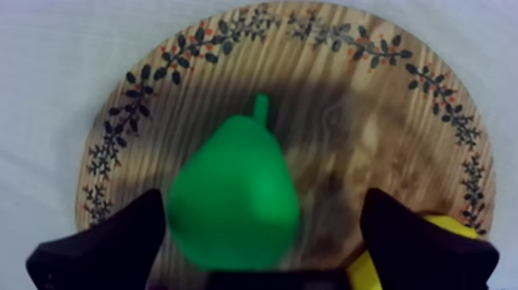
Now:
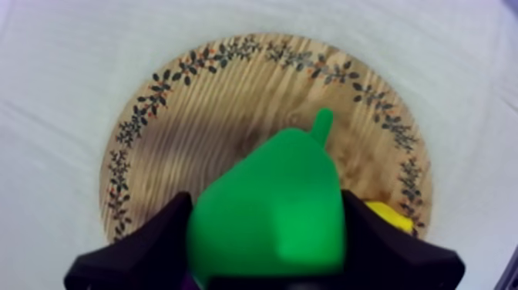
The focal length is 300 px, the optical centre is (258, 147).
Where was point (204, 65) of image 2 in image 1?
[199, 52]
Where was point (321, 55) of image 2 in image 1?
[362, 29]
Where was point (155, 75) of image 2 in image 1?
[129, 74]
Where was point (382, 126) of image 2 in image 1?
[443, 119]
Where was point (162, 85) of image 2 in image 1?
[140, 89]
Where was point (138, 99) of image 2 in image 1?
[109, 111]
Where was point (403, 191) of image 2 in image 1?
[465, 196]
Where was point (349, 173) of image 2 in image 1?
[405, 182]
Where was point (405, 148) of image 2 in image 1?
[467, 144]
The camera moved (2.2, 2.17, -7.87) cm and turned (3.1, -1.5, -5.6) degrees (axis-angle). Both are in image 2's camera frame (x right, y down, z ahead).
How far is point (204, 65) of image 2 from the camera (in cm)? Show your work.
In image 1: (199, 52)
Lens distortion: small
Corrected for the turn = (199, 52) rotated by (-3.1, 1.5, 5.6) degrees = (217, 65)
Disparity in x = 217 - 204 = 13 px
Pixels from centre = 217 - 258 = -41 px
Depth = (focal length * move right - pixels from centre * move ahead) / disparity = (300 * 2.2 - (-41) * (-7.87)) / 13 = (660 - 322.67) / 13 = 337.33 / 13 = 25.9 cm
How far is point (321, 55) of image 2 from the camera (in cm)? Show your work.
In image 1: (362, 29)
Lens distortion: too large to triangulate
Estimated depth: about 25.1 cm
